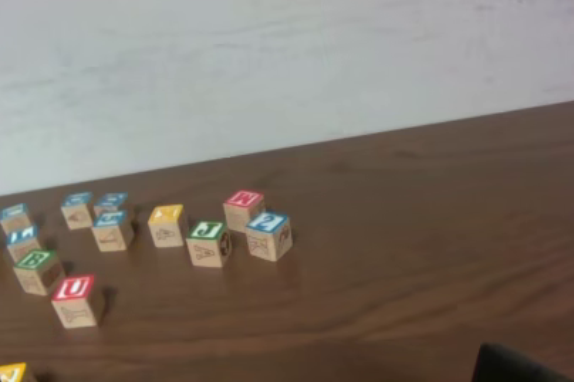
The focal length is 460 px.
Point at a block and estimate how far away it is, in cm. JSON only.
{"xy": [269, 236], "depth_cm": 39.4}
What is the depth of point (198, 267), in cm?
42.0
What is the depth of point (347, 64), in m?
0.558
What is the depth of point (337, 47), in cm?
54.8
